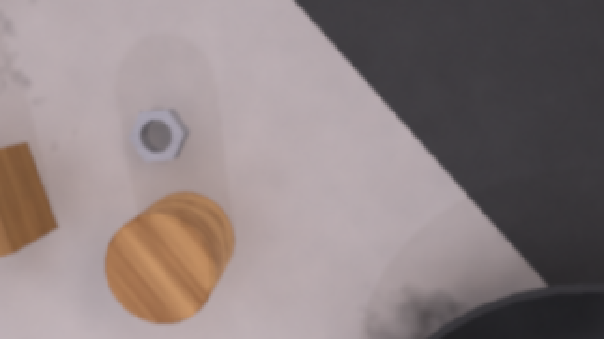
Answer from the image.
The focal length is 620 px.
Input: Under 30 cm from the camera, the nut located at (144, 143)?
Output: yep
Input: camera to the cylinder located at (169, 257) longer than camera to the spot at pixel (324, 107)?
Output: nope
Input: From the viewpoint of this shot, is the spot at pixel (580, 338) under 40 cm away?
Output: yep
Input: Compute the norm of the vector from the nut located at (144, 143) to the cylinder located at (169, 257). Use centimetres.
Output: Around 5.4 cm, point to point.
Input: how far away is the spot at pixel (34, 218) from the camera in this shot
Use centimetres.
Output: The camera is 23.3 cm from the spot at pixel (34, 218).
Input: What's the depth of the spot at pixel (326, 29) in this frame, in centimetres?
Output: Depth: 23.3 cm.
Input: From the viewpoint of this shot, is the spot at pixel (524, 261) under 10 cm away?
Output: nope
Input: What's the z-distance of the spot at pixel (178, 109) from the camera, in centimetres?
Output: The depth is 24.0 cm.
